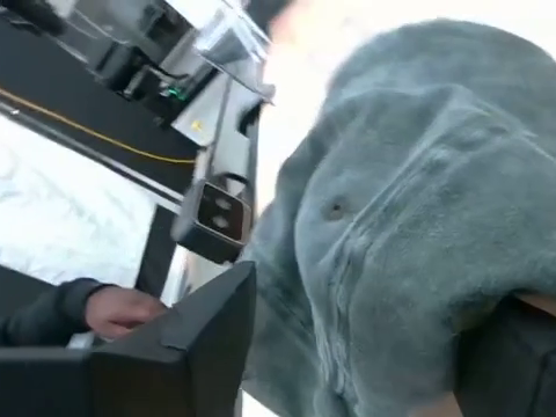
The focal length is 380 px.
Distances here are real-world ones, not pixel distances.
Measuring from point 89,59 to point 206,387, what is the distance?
69.6 cm

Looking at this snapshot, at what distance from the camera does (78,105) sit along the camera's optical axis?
8.303ft

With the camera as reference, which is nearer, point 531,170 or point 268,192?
point 531,170

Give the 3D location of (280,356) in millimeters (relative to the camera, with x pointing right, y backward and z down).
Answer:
(1, -121, 48)

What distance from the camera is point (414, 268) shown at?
7.9 centimetres

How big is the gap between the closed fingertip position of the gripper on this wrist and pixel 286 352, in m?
0.033

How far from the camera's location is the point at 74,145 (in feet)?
7.686

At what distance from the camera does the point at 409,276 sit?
79 mm

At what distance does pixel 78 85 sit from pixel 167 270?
4.843 feet

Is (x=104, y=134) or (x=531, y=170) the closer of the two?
(x=531, y=170)

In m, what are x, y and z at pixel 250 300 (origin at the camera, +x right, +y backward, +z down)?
(-0.007, -0.095, 0.024)

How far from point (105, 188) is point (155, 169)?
0.474 m

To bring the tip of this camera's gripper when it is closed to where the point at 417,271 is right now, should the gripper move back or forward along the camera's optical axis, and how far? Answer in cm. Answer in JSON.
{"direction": "back", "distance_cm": 3.0}

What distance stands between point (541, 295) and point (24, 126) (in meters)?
2.611

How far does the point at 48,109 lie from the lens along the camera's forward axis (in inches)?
92.67

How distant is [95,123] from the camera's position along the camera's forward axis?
8.403ft

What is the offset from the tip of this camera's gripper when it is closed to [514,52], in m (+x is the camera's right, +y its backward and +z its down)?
(0.073, -0.027, -0.078)

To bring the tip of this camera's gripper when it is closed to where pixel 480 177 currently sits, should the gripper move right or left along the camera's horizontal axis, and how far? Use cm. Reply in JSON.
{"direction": "right", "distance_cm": 2.7}

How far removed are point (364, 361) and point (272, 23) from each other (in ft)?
1.909

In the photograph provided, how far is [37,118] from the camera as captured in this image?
2.255 m

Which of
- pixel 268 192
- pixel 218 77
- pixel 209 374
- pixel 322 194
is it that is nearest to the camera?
pixel 209 374

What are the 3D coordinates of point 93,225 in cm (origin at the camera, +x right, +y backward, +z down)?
(-102.6, -212.5, 9.4)

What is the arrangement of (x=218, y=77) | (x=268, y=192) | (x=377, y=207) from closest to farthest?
(x=377, y=207) → (x=268, y=192) → (x=218, y=77)

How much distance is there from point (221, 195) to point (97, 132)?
2.562m

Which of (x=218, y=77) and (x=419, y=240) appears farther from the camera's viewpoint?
(x=218, y=77)

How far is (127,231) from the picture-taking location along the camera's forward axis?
7.350ft

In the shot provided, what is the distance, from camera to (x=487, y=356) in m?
0.069
